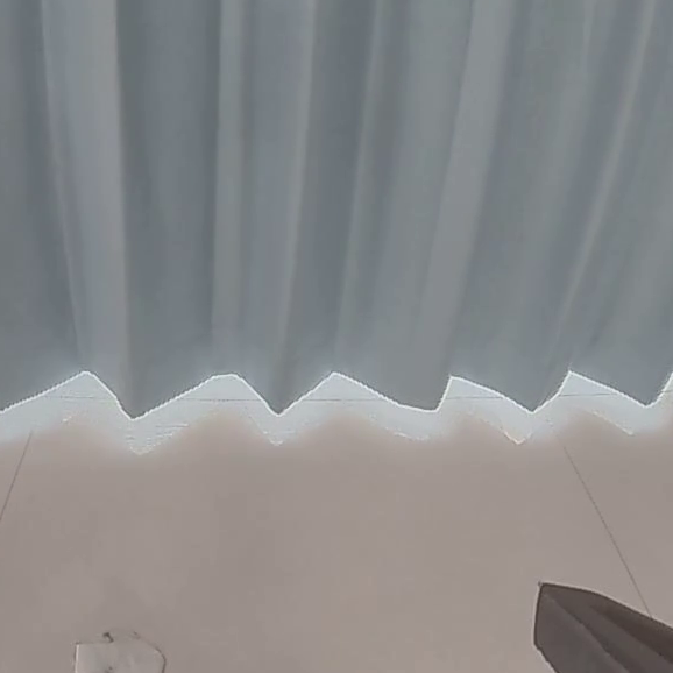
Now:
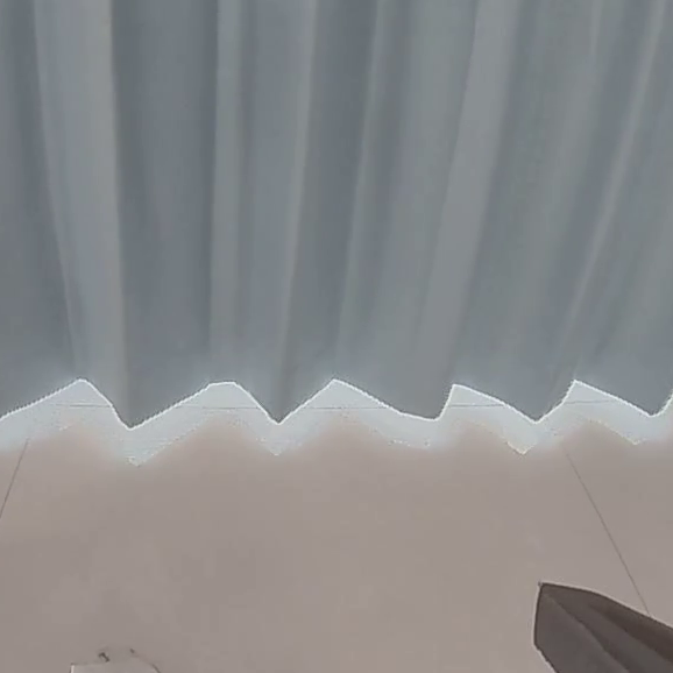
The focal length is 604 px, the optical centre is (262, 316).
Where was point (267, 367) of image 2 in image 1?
[267, 359]
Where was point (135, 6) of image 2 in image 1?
[139, 5]
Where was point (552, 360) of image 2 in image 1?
[547, 352]
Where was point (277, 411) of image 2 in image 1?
[277, 403]
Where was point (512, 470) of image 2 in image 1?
[509, 461]
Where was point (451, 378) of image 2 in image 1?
[448, 370]
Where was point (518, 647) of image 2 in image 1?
[517, 643]
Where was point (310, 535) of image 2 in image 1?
[309, 523]
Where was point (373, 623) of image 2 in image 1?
[371, 608]
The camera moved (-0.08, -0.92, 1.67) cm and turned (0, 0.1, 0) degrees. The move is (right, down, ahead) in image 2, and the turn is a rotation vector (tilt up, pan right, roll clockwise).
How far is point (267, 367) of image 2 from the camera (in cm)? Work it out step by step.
In image 1: (267, 359)
Lens distortion: small
Corrected for the turn = (267, 359) rotated by (0, -0.1, 0) degrees = (266, 359)
Disparity in y = 359 − 367 = -8 px, too small to triangulate
Depth by eye ≈ 81.9 cm
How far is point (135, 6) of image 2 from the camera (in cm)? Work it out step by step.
In image 1: (139, 5)
Lens distortion: too large to triangulate
Depth by eye ≈ 55.9 cm
